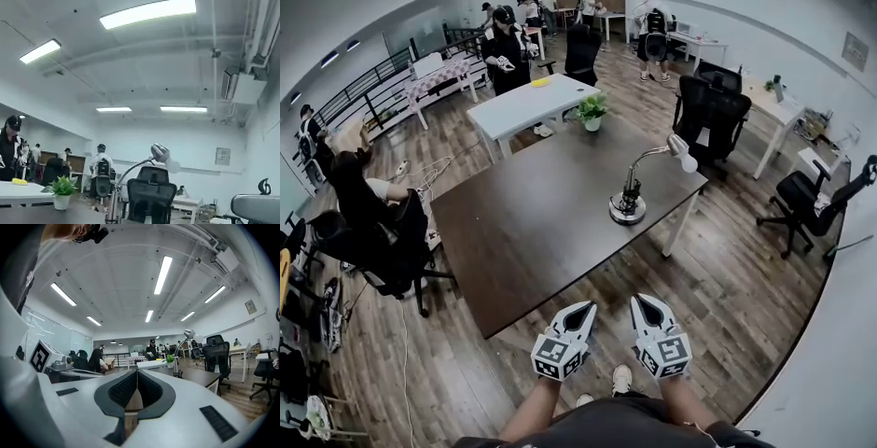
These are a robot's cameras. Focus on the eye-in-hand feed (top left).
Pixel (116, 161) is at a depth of 17.2 feet.
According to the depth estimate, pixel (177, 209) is 11.3 feet from the camera.
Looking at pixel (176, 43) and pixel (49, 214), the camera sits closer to pixel (49, 214).
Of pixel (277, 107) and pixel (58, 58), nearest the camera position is pixel (277, 107).
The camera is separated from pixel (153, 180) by 4.5 feet.
